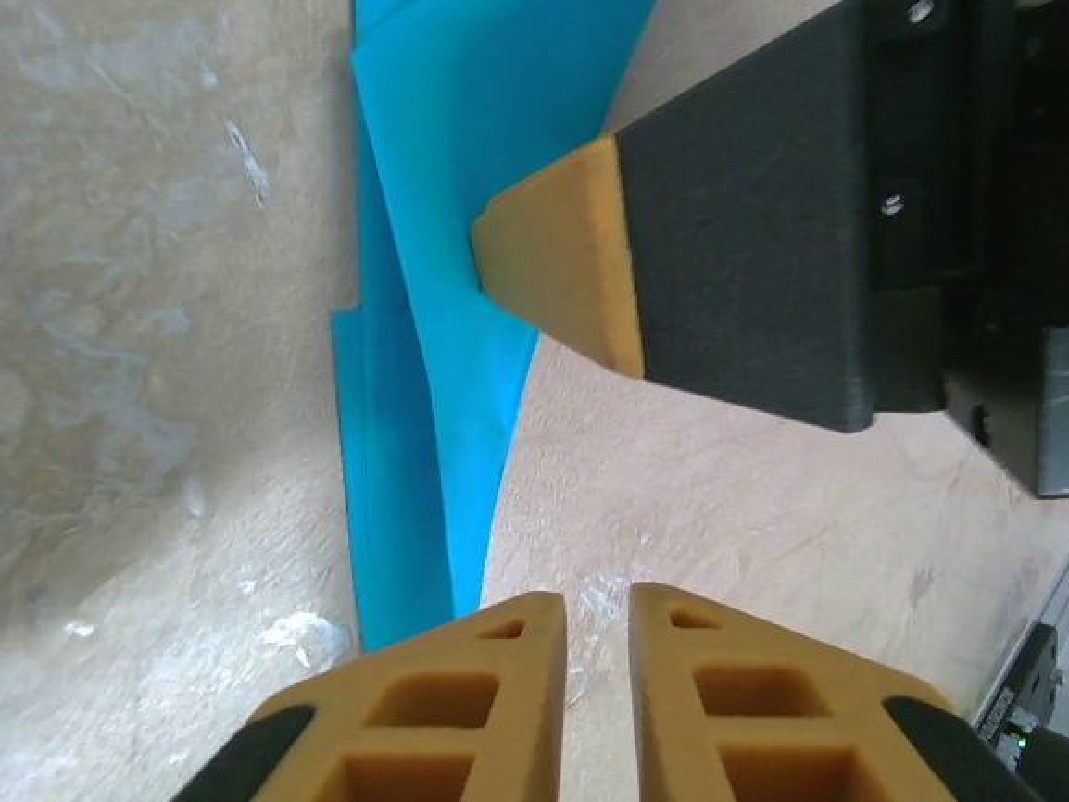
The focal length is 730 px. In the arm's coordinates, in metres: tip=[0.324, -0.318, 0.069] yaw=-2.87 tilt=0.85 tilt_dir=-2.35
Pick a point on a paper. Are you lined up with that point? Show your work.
Paper: at (501, 19)
Where the gripper would land, going straight down: (395, 529)
Offset right in the image ≈ 0.021 m
Offset up in the image ≈ 0.093 m
Image right, in the arm's axes = (cos(yaw), sin(yaw)) = (cos(-2.87), sin(-2.87)) = (-0.963, -0.268)
Image up, in the arm's axes = (-sin(yaw), cos(yaw)) = (0.268, -0.963)
Move = offset right × image right + offset up × image up = 0.021 × (-0.963, -0.268) + 0.093 × (0.268, -0.963) = (0.005, -0.095) m
Target = tip + move = (0.324, -0.318) + (0.005, -0.095) = (0.329, -0.413) m
Length of the move = √(0.005² + (-0.095)²) = 0.095 m
Lined up (within 0.02 m)? 0.095 ≥ 0.02, so no
